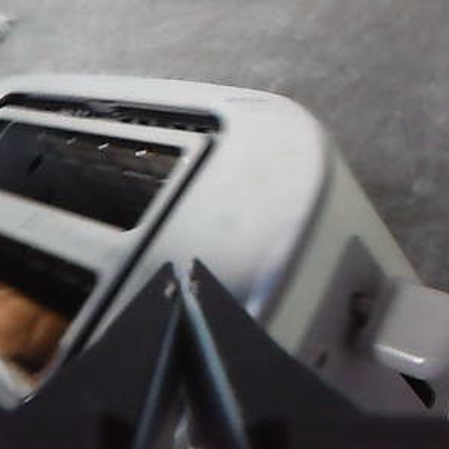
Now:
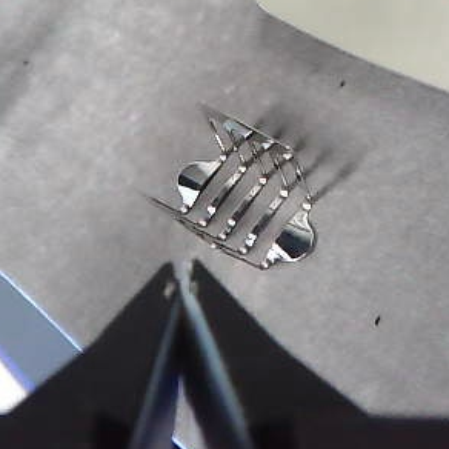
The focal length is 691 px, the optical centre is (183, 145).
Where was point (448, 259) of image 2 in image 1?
out of view
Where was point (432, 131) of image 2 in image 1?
out of view
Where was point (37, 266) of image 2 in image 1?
out of view
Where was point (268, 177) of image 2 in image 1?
out of view
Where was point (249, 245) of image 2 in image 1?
out of view
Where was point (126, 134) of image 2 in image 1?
out of view
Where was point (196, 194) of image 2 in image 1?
out of view
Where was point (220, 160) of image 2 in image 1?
out of view
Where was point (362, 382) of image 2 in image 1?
out of view
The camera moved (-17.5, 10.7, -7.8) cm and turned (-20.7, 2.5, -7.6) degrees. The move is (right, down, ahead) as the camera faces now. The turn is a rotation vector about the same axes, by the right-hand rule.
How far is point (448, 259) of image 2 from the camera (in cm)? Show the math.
In image 1: out of view, so can't triangulate
Depth by eye ≈ 40.5 cm
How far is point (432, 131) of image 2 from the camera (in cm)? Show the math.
In image 1: out of view, so can't triangulate
Depth by eye ≈ 44.3 cm
